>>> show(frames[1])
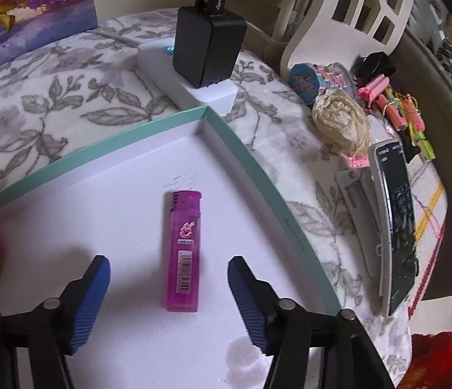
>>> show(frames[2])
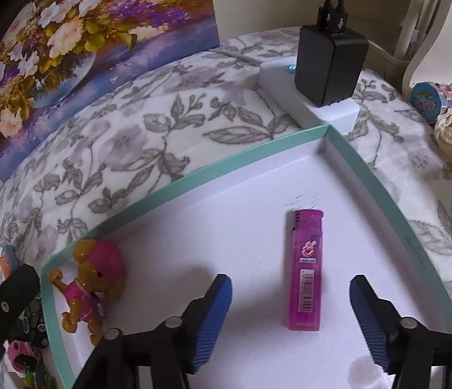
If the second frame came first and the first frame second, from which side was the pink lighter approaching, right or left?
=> Right
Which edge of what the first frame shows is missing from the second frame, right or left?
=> Right
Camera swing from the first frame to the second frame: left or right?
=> Left
